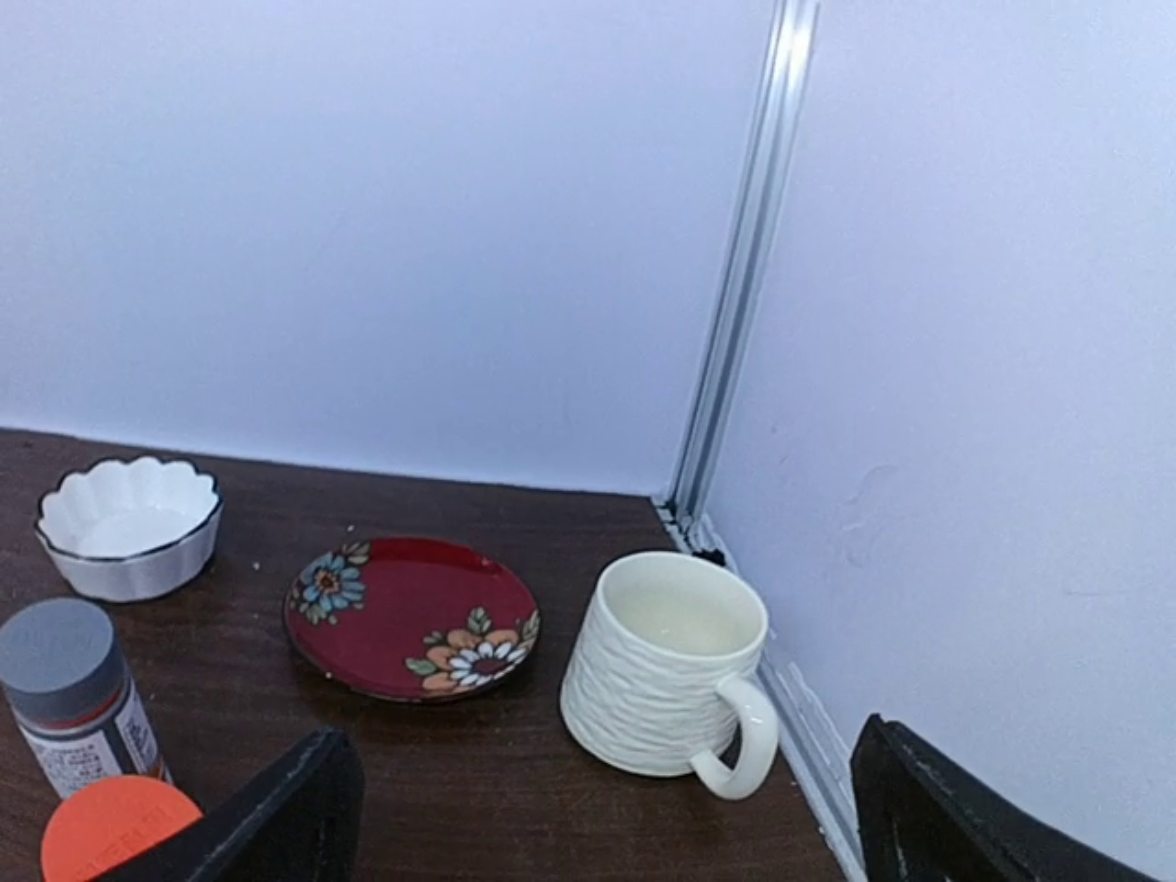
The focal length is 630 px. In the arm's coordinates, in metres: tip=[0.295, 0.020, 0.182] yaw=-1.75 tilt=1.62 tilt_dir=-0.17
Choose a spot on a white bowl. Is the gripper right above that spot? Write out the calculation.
White bowl: at (124, 528)
Where the gripper would land: below the image
Offset right in the image ≈ -0.327 m
Offset up in the image ≈ 0.248 m
Image right, in the arm's axes = (cos(yaw), sin(yaw)) = (cos(-1.75), sin(-1.75)) = (-0.178, -0.984)
Image up, in the arm's axes = (-sin(yaw), cos(yaw)) = (0.984, -0.178)
Move = offset right · image right + offset up · image up = -0.327 · (-0.178, -0.984) + 0.248 · (0.984, -0.178) = (0.302, 0.278) m
Target = tip + move = (0.295, 0.020) + (0.302, 0.278) = (0.597, 0.298) m
Length of the move = √(0.302² + 0.278²) = 0.410 m
Lined up (within 0.02 m)? 0.410 ≥ 0.02, so no
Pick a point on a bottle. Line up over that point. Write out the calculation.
Bottle: at (79, 671)
Where the gripper would land: below the image
Offset right in the image ≈ -0.164 m
Offset up in the image ≈ 0.041 m
Image right, in the arm's axes = (cos(yaw), sin(yaw)) = (cos(-1.75), sin(-1.75)) = (-0.178, -0.984)
Image up, in the arm's axes = (-sin(yaw), cos(yaw)) = (0.984, -0.178)
Move = offset right · image right + offset up · image up = -0.164 · (-0.178, -0.984) + 0.041 · (0.984, -0.178) = (0.070, 0.154) m
Target = tip + move = (0.295, 0.020) + (0.070, 0.154) = (0.365, 0.174) m
Length of the move = √(0.070² + 0.154²) = 0.169 m
Lined up already (within 0.02 m)? 0.169 ≥ 0.02, so no
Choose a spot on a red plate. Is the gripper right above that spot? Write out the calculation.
Red plate: at (410, 620)
Where the gripper would land: below the image
Offset right in the image ≈ -0.092 m
Offset up in the image ≈ 0.232 m
Image right, in the arm's axes = (cos(yaw), sin(yaw)) = (cos(-1.75), sin(-1.75)) = (-0.178, -0.984)
Image up, in the arm's axes = (-sin(yaw), cos(yaw)) = (0.984, -0.178)
Move = offset right · image right + offset up · image up = -0.092 · (-0.178, -0.984) + 0.232 · (0.984, -0.178) = (0.245, 0.049) m
Target = tip + move = (0.295, 0.020) + (0.245, 0.049) = (0.540, 0.069) m
Length of the move = √(0.245² + 0.049²) = 0.250 m
Lined up (within 0.02 m)? 0.250 ≥ 0.02, so no
